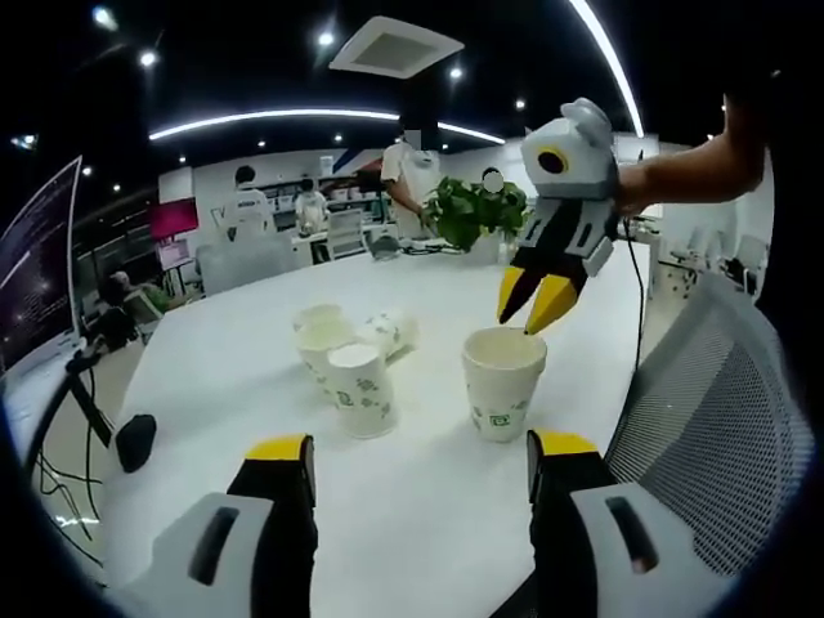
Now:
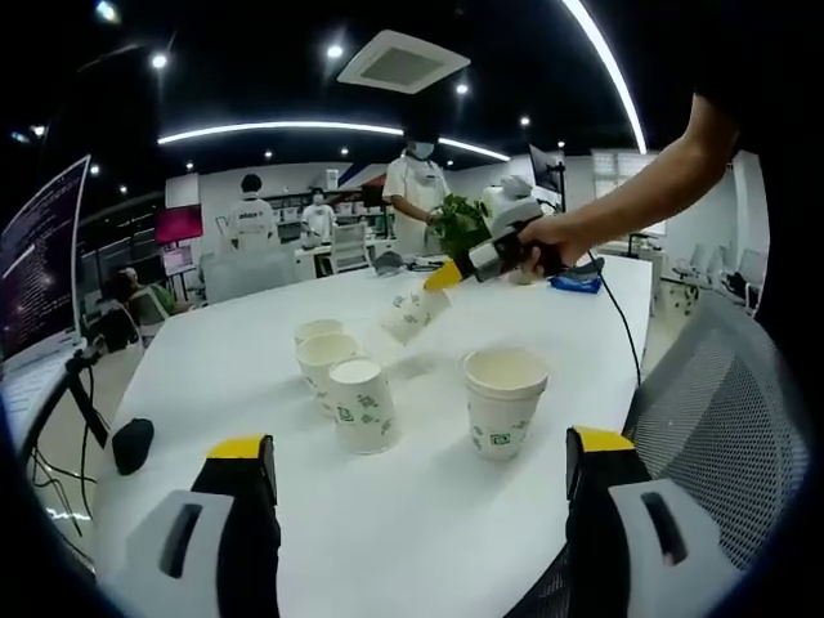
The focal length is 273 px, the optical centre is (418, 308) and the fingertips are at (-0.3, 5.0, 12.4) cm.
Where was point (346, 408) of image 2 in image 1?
[346, 393]
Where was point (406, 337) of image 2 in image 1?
[404, 320]
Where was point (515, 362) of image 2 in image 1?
[512, 342]
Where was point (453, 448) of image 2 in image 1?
[454, 429]
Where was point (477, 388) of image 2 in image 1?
[475, 368]
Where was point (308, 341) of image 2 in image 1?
[307, 327]
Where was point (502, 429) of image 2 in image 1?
[501, 410]
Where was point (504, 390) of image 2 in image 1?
[502, 371]
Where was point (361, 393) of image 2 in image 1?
[360, 377]
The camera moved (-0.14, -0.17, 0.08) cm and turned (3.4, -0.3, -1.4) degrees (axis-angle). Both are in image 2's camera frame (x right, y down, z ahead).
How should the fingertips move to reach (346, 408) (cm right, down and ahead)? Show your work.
Same point in image 1: (346, 393)
Lens distortion: small
Without the rotation = (346, 393) rotated by (-3.4, 0.3, 1.4) degrees = (344, 409)
Shift in x = 344 - 346 = -2 px, too small to triangulate
Depth by eye ≈ 23.4 cm
Right of the camera ≈ -6.6 cm
Down from the camera ≈ 9.3 cm
From the fingertips = (right, down, depth) - fingertips = (-6.6, 9.3, 23.4) - (-0.3, 5.0, 12.4) = (-6.3, 4.3, 11.0) cm
Is that point where the fingertips would close? no
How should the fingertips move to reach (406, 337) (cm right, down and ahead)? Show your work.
Same point in image 1: (404, 320)
Lens distortion: small
Without the rotation = (404, 320) rotated by (-3.4, 0.3, 1.4) degrees = (405, 336)
Shift in x = 405 - 406 = -1 px, too small to triangulate
Depth by eye ≈ 36.2 cm
Right of the camera = (x - centre x) * depth / focal length = (406 - 418) * 36.2 / 273 = -1.6 cm
Down from the camera = (y - centre y) * depth / focal length = (337 - 308) * 36.2 / 273 = 3.8 cm
From the fingertips = (right, down, depth) - fingertips = (-1.6, 3.8, 36.2) - (-0.3, 5.0, 12.4) = (-1.3, -1.2, 23.8) cm
Is that point where the fingertips would close? no
